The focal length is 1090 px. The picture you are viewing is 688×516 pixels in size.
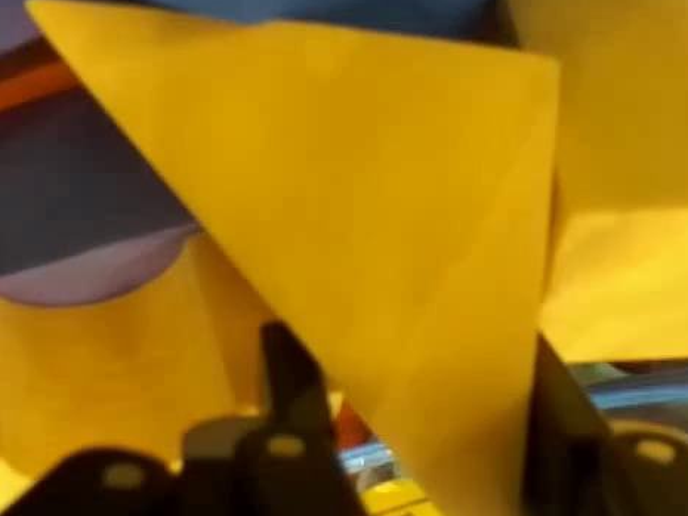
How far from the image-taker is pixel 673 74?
0.499ft

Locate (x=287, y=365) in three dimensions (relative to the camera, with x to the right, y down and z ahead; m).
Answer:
(-0.008, 0.015, 0.150)

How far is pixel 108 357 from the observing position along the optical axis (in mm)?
184

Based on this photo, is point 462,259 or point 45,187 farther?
point 45,187

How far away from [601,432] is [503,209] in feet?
0.10

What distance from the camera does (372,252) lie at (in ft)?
0.47

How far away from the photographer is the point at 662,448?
131 millimetres

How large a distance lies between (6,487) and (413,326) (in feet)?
0.23

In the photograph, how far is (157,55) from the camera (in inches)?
5.74

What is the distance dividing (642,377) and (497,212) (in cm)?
24.6

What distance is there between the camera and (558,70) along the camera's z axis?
0.14 meters

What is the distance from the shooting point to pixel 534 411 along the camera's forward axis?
0.15 m

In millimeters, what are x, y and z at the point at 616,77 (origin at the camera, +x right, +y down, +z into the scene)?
(36, -24, 152)

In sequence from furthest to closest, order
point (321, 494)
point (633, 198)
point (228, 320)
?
1. point (228, 320)
2. point (633, 198)
3. point (321, 494)

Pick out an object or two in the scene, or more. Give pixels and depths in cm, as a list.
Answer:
- yellow-orange triangular block (369, 147): 14.4 cm

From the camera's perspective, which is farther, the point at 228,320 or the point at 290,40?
the point at 228,320

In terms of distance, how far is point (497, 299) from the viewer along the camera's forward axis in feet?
0.47

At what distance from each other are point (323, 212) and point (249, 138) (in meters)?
0.01
